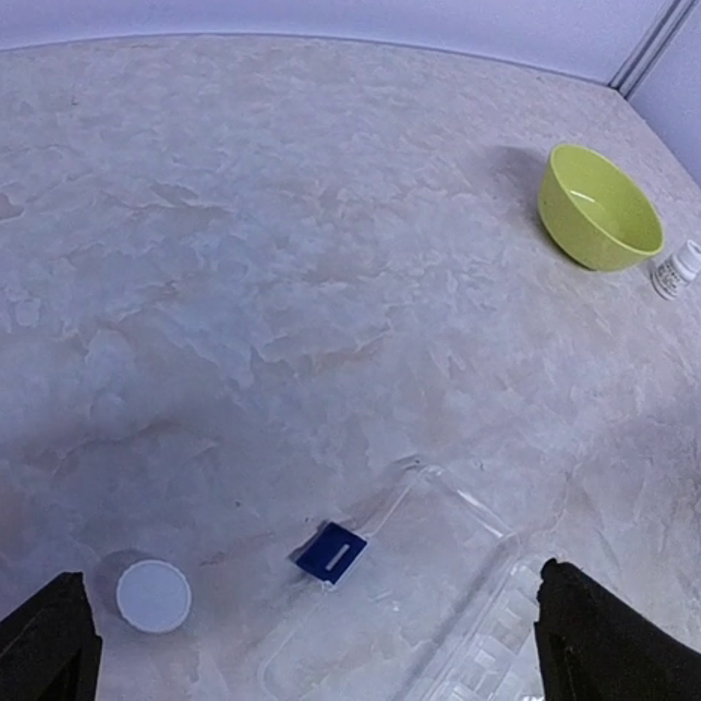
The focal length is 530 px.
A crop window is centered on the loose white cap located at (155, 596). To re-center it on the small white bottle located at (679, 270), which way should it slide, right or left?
right
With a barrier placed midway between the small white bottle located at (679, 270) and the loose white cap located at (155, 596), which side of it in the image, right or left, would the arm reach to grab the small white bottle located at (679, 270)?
right
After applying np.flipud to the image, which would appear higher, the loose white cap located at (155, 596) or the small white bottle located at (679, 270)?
the loose white cap
